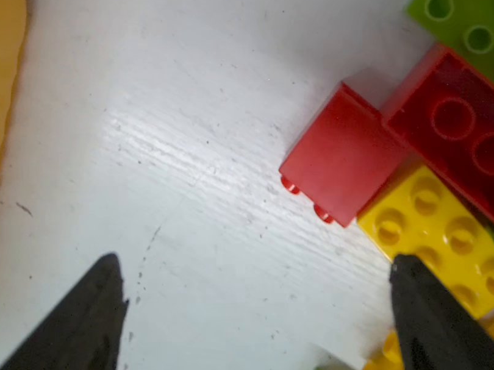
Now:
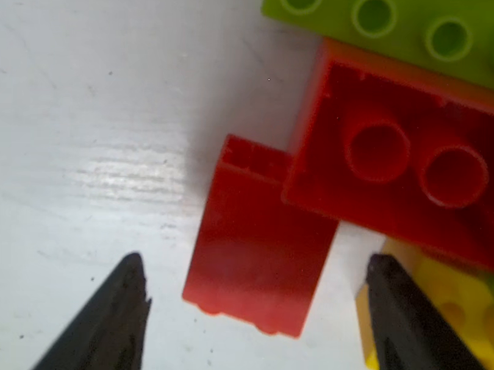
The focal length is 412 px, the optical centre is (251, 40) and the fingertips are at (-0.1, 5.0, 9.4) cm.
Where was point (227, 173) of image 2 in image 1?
[342, 99]
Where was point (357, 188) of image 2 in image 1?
[430, 137]
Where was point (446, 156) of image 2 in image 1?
out of view
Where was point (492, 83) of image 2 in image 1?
out of view
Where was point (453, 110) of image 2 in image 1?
out of view
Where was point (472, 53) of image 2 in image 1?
out of view
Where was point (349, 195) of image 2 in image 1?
[424, 139]
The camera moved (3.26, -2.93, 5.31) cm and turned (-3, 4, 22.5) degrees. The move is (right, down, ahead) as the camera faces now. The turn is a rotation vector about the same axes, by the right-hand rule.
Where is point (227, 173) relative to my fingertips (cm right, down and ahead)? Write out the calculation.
In image 1: (342, 99)
Lens distortion: small
Without the rotation = (342, 99) rotated by (3, -4, -22.5) degrees = (324, 44)
Shift in y = 44 - 173 = -129 px
Pixels from centre = 44 - 40 = 4 px
Depth = (focal length × move down - pixels from centre × move ahead) / shift = (412 × (-2.93) - 4 × 5.31) / (-129) = (-1207.16 - 21.24) / (-129) = -1228.4 / (-129) = 9.5 cm
Right of the camera ≈ -0.6 cm
Down from the camera ≈ 2.9 cm
Offset = (right, down, depth) - fingertips = (-0.6, 2.9, 9.5) - (-0.1, 5.0, 9.4) = (-0.5, -2.1, 0.1) cm
Would the fingertips close on that exact spot? no
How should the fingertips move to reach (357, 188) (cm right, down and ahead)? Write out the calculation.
In image 1: (430, 137)
Lens distortion: small
Without the rotation = (430, 137) rotated by (3, -4, -22.5) degrees = (415, 45)
Shift in y = 45 - 188 = -143 px
Pixels from centre = 45 - 40 = 5 px
Depth = (focal length × move down - pixels from centre × move ahead) / shift = (412 × (-2.93) - 5 × 5.31) / (-143) = (-1207.16 - 26.55) / (-143) = -1233.71 / (-143) = 8.6 cm
Right of the camera ≈ 2.2 cm
Down from the camera ≈ 2.9 cm
Offset = (right, down, depth) - fingertips = (2.2, 2.9, 8.6) - (-0.1, 5.0, 9.4) = (2.3, -2.1, -0.8) cm
Would the fingertips close on that exact spot? no
